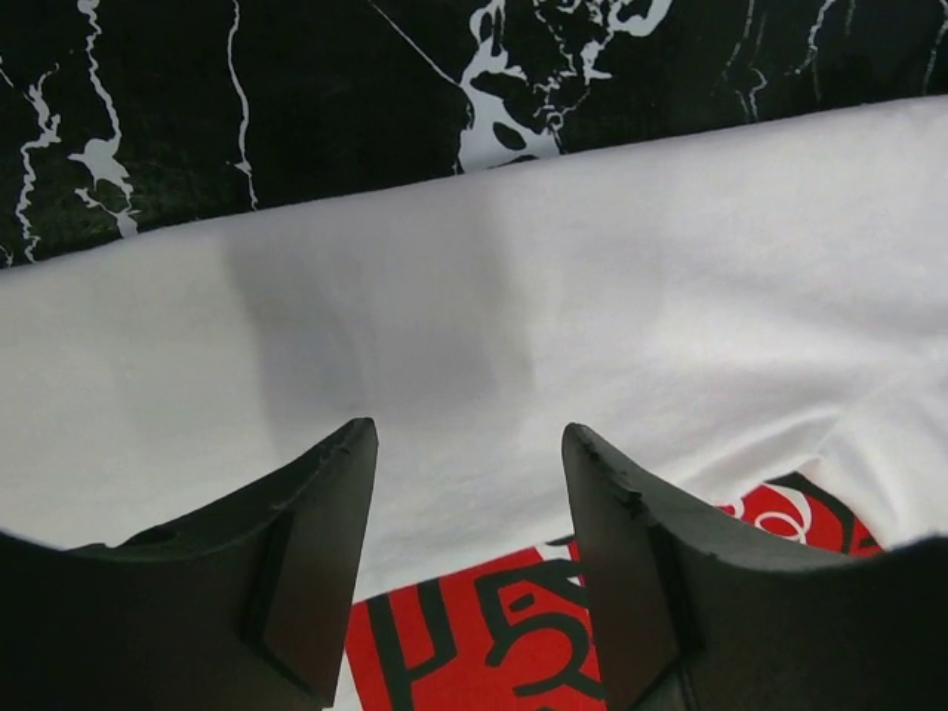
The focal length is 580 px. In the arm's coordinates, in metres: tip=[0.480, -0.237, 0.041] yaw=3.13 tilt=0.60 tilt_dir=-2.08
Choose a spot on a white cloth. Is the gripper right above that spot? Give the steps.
White cloth: at (722, 299)
Going straight down, the gripper lands at: (447, 404)
Gap right in the image ≈ 0.086 m
Gap up in the image ≈ 0.027 m
Image right, in the arm's axes = (cos(yaw), sin(yaw)) = (cos(3.13), sin(3.13)) = (-1.000, 0.012)
Image up, in the arm's axes = (-sin(yaw), cos(yaw)) = (-0.012, -1.000)
Move = gap right × image right + gap up × image up = 0.086 × (-1.000, 0.012) + 0.027 × (-0.012, -1.000) = (-0.086, -0.026) m
Target = tip + move = (0.480, -0.237) + (-0.086, -0.026) = (0.394, -0.263) m
Length of the move = √((-0.086)² + (-0.026)²) = 0.090 m
Lined up (within 0.02 m)? 0.090 ≥ 0.02, so no
